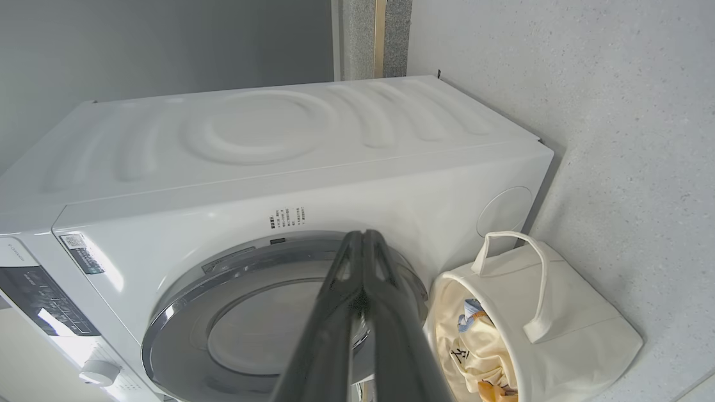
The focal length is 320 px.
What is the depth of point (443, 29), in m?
0.818
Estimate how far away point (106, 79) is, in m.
0.964
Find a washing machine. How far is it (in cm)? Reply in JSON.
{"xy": [153, 233], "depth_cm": 38.9}
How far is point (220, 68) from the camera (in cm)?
105.0
